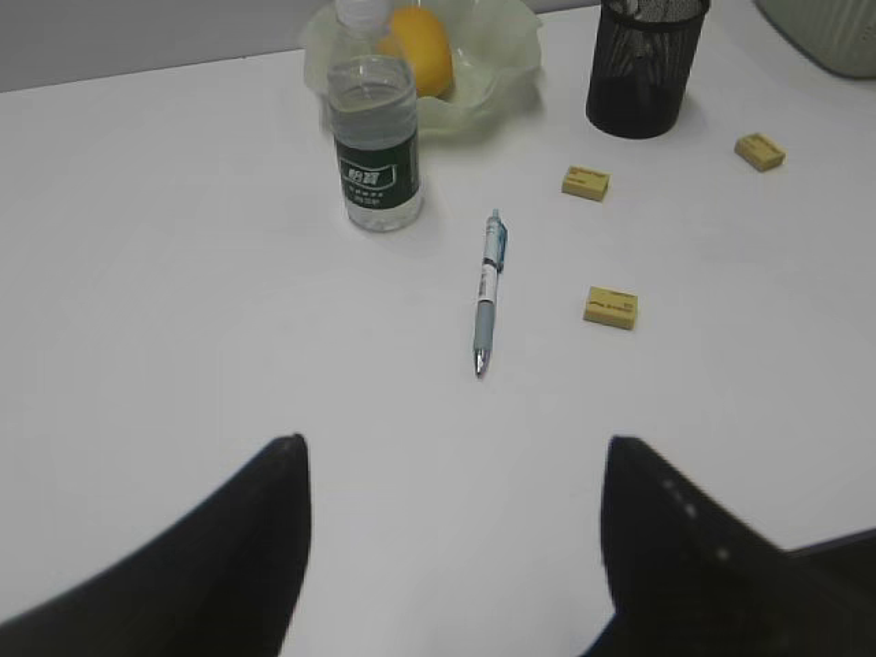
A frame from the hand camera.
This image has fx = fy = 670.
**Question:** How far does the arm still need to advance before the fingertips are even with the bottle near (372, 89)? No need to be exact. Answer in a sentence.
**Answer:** The remaining forward travel before the fingers are even with the bottle near (372, 89) is 34 cm.

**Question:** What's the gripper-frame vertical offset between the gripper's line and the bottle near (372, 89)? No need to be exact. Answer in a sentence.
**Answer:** In the gripper's frame, the bottle near (372, 89) sits relative to its pointing line, up or down, at 5 cm up.

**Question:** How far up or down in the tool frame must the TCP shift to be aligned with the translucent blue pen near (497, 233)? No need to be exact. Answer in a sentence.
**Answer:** The gripper's vertical error to the translucent blue pen near (497, 233), expressed in its own frame, is 5 cm down.

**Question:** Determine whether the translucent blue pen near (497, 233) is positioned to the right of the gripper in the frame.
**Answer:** Yes

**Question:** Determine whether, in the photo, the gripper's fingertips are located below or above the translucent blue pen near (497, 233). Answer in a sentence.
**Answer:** The gripper's fingertips appear below the translucent blue pen near (497, 233) in the photo.

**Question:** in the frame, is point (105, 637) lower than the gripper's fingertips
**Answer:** Yes.

